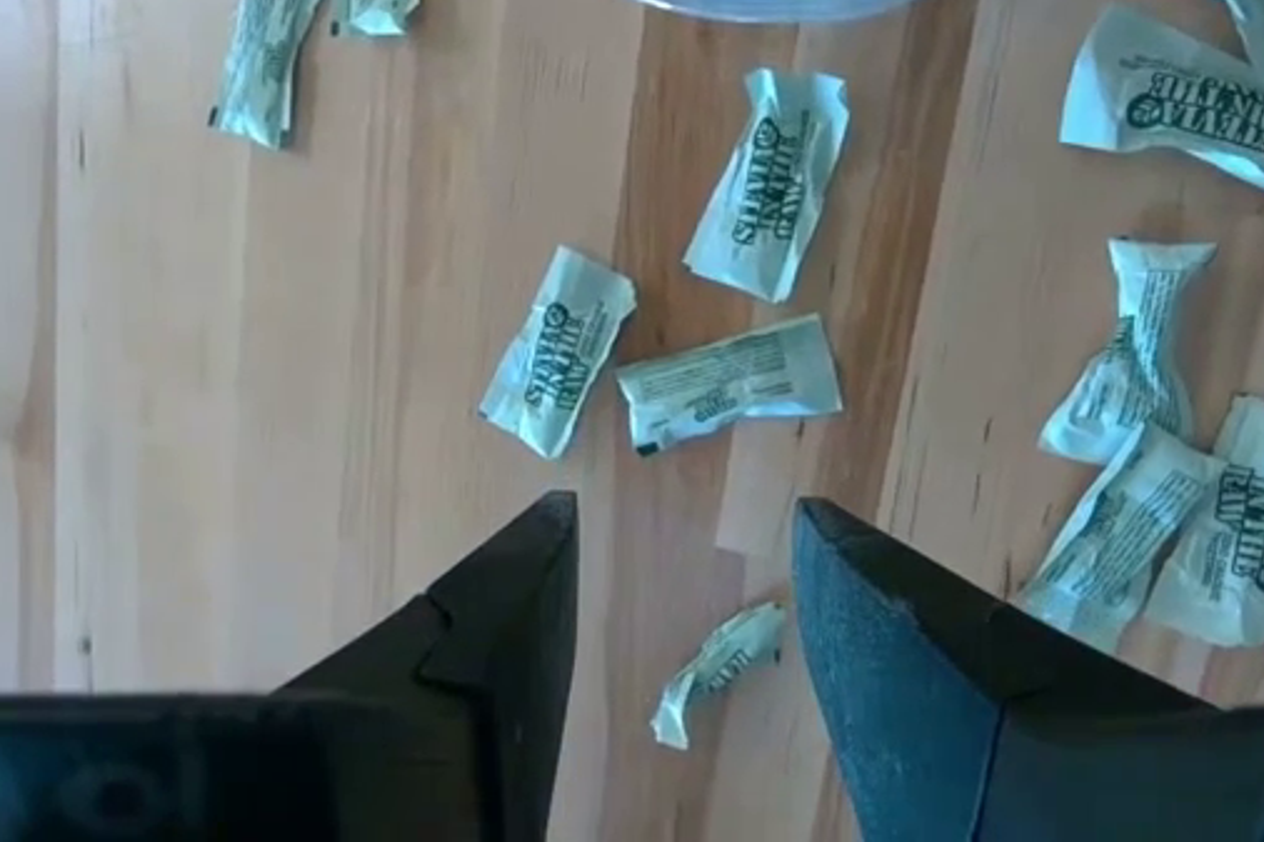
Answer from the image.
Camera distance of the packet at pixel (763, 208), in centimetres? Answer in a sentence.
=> From the look of it, the packet at pixel (763, 208) is 22.2cm from the camera.
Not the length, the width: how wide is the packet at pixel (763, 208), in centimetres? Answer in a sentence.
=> In reality, the packet at pixel (763, 208) is 2.7cm wide.
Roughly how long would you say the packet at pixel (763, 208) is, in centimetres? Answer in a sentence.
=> The object referred to as the packet at pixel (763, 208) is roughly 5.8cm long.
